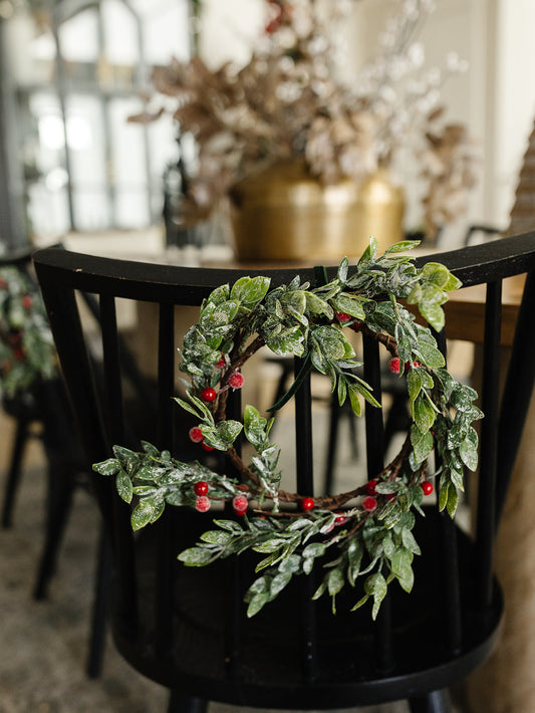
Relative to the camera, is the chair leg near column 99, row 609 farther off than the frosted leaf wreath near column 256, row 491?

Yes

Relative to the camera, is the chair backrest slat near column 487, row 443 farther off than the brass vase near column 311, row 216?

No

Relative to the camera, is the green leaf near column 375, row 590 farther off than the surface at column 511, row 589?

No

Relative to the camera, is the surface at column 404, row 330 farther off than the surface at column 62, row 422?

No

